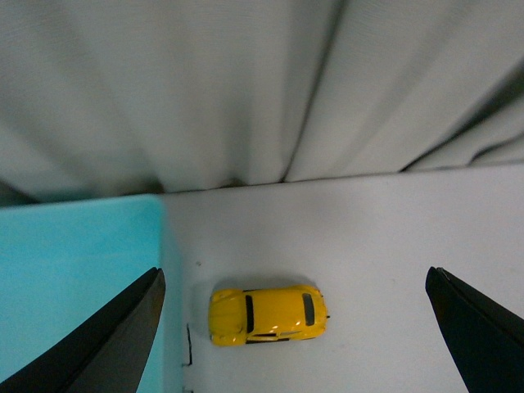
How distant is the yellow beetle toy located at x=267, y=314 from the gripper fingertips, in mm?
172 mm
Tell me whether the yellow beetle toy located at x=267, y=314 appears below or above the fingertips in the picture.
below
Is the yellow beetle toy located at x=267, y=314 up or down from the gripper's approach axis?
down
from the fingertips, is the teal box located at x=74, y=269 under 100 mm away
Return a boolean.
false
